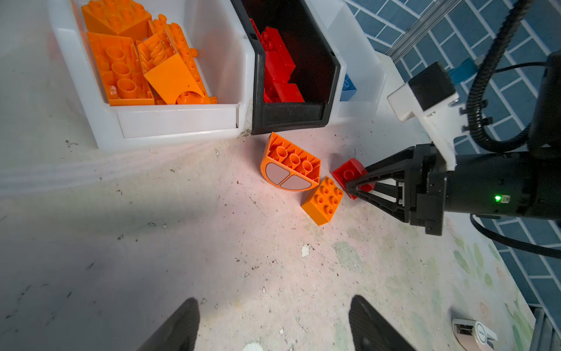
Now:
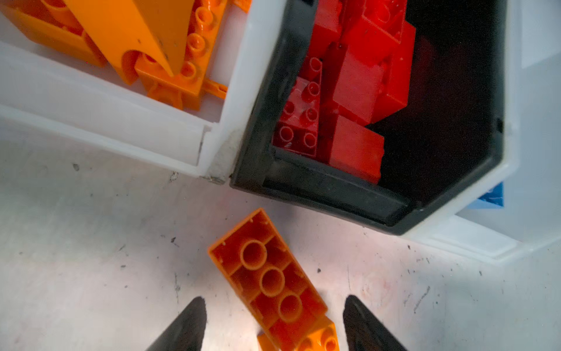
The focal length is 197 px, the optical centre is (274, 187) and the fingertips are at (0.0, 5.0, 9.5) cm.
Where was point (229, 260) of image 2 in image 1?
[276, 157]
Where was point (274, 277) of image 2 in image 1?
[295, 157]
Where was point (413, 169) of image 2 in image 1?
[314, 90]
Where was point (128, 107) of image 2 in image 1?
[206, 111]
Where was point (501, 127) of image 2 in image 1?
[333, 54]
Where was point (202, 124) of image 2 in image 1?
[234, 105]
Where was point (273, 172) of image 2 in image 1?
[267, 115]
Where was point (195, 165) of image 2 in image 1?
[237, 127]
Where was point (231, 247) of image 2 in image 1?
[273, 152]
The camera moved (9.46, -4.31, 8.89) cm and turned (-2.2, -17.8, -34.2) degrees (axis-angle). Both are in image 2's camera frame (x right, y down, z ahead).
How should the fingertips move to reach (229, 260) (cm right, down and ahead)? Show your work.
Match in image 1: (276, 157)
Lens distortion: small
Without the rotation = (276, 157) rotated by (2.2, 17.8, 34.2) degrees = (357, 173)
Disparity in x = 357 - 229 = 128 px
Pixels from centre = 357 - 274 = 83 px
Depth = (focal length * move right - pixels from centre * move ahead) / disparity = (197 * 9.46 - 83 * 8.89) / 128 = (1863.62 - 737.87) / 128 = 1125.75 / 128 = 8.8 cm
Right of the camera: about -2.0 cm
Down from the camera: about 3.0 cm
From the fingertips = (right, down, depth) - fingertips = (-2.0, 3.0, 8.8) - (0.0, 5.0, 9.5) = (-2.0, -2.0, -0.7) cm
Between the fingers? no
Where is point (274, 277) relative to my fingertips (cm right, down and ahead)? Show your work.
Match in image 1: (295, 157)
Lens distortion: small
Without the rotation = (295, 157) rotated by (2.2, 17.8, 34.2) degrees = (375, 184)
Disparity in x = 375 - 274 = 101 px
Pixels from centre = 375 - 274 = 101 px
Depth = (focal length * move right - pixels from centre * move ahead) / disparity = (197 * 9.46 - 101 * 8.89) / 101 = (1863.62 - 897.89) / 101 = 965.73 / 101 = 9.6 cm
Right of the camera: about 0.0 cm
Down from the camera: about 4.0 cm
From the fingertips = (right, down, depth) - fingertips = (0.0, 4.0, 9.6) - (0.0, 5.0, 9.5) = (0.0, -1.0, 0.1) cm
Between the fingers? yes
